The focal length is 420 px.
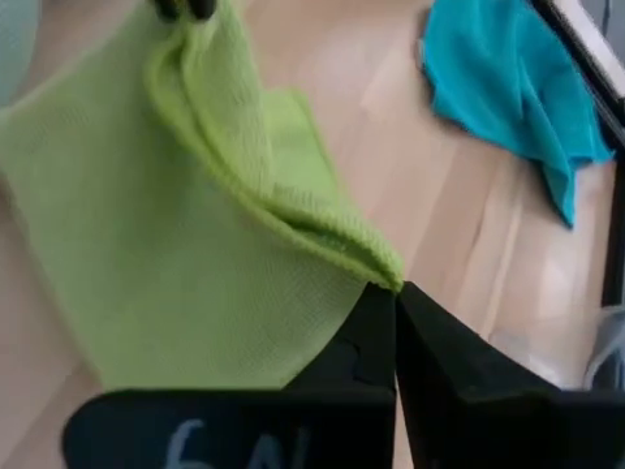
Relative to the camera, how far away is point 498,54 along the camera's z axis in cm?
36.3

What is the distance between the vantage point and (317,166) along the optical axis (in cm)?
26.7

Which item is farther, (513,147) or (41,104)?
(513,147)

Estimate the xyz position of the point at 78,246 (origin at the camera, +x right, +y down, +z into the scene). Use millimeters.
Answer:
(-88, 5, 164)

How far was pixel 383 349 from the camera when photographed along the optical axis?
7.1cm

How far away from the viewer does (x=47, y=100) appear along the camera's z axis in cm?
15.3

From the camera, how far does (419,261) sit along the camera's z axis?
0.299 meters

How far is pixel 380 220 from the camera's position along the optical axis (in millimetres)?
288

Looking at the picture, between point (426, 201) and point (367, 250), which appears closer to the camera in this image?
point (367, 250)

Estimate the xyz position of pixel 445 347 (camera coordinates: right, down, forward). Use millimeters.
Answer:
(23, 19, 71)

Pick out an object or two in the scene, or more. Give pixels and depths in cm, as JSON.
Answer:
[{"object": "lime towel", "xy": [379, 266], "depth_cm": 10.0}]

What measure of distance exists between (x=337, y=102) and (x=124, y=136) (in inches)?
6.75

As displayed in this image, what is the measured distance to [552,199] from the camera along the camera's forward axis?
0.415 meters

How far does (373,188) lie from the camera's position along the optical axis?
0.290m

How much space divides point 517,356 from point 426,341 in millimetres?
310

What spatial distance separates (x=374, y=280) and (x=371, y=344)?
3.0 cm

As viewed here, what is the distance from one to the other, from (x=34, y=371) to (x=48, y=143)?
0.091 metres

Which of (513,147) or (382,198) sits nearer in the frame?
(382,198)
